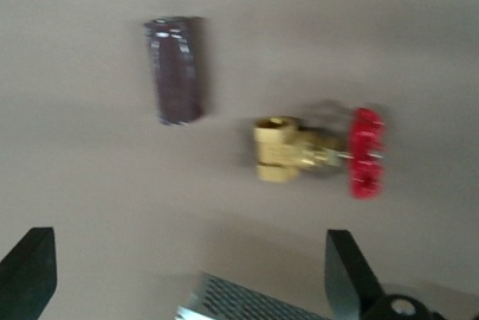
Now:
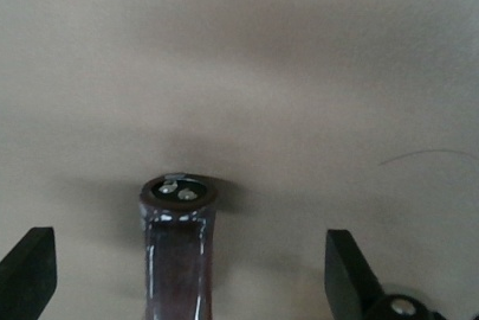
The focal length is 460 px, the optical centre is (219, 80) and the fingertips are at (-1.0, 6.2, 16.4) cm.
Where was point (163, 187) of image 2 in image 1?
[157, 21]
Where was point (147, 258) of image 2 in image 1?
[152, 61]
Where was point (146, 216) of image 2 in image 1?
[148, 33]
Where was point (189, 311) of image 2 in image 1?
[185, 93]
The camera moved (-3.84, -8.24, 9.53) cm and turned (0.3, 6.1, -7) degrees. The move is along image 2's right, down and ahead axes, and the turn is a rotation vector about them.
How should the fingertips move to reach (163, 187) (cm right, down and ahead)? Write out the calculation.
Same point in image 1: (157, 21)
Lens distortion: small
Corrected for the turn = (157, 21) rotated by (-0.3, -6.1, 7) degrees = (114, 12)
Shift in y = 12 − 187 = -175 px
Pixels from centre = 12 − 80 = -68 px
Depth = (focal length × move down − pixels from centre × move ahead) ÷ shift = (460 × (-8.24) − (-68) × 9.53) ÷ (-175) = (-3790.4 − (-648.04)) ÷ (-175) = -3142.36 ÷ (-175) = 18.0 cm
Right of the camera = (x − centre x) × depth ÷ focal length = (163 − 219) × 18.0 ÷ 460 = -2.2 cm
Down from the camera = (y − centre y) × depth ÷ focal length = (187 − 80) × 18.0 ÷ 460 = 4.2 cm
From the fingertips = (right, down, depth) − fingertips = (-2.2, 4.2, 18.0) − (-1.0, 6.2, 16.4) = (-1.2, -2.0, 1.6) cm
Between the fingers? no
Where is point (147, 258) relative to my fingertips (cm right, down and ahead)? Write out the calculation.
Same point in image 1: (152, 61)
Lens distortion: small
Corrected for the turn = (152, 61) rotated by (-0.3, -6.1, 7) degrees = (104, 52)
Shift in y = 52 − 258 = -206 px
Pixels from centre = 52 − 80 = -28 px
Depth = (focal length × move down − pixels from centre × move ahead) ÷ shift = (460 × (-8.24) − (-28) × 9.53) ÷ (-206) = (-3790.4 − (-266.84)) ÷ (-206) = -3523.56 ÷ (-206) = 17.1 cm
Right of the camera = (x − centre x) × depth ÷ focal length = (147 − 219) × 17.1 ÷ 460 = -2.7 cm
Down from the camera = (y − centre y) × depth ÷ focal length = (258 − 80) × 17.1 ÷ 460 = 6.6 cm
From the fingertips = (right, down, depth) − fingertips = (-2.7, 6.6, 17.1) − (-1.0, 6.2, 16.4) = (-1.7, 0.4, 0.7) cm
Between the fingers? maybe
